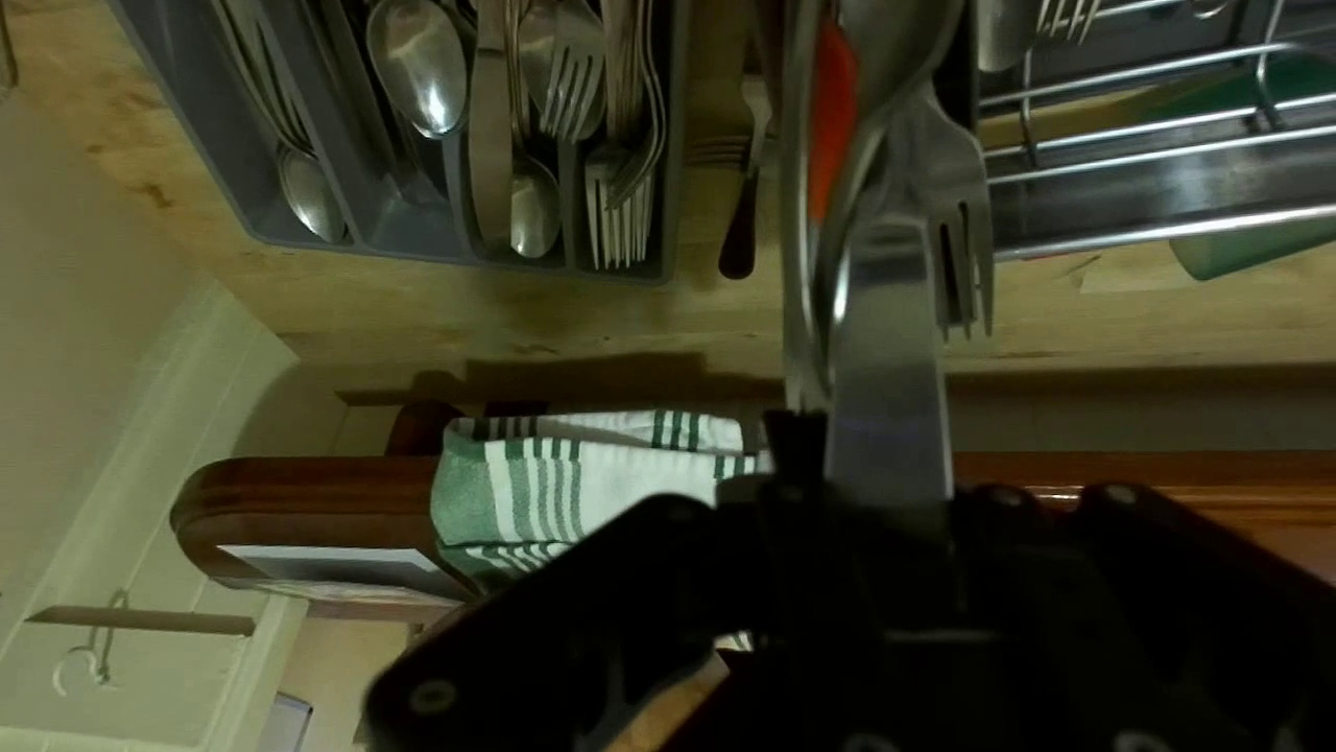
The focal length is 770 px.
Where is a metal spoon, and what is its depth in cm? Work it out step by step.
Pixel: (414, 45)
Endpoints: (379, 79), (464, 53)
Span in the image = √((464 − 379)² + (79 − 53)²) = 89 px
Real span ≈ 4.1 cm
Depth = focal length × real span ÷ span in the image = 770 × 4.1 ÷ 89 = 35.5 cm
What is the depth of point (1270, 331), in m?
0.504
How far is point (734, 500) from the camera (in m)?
0.137
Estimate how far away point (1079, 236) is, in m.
0.301
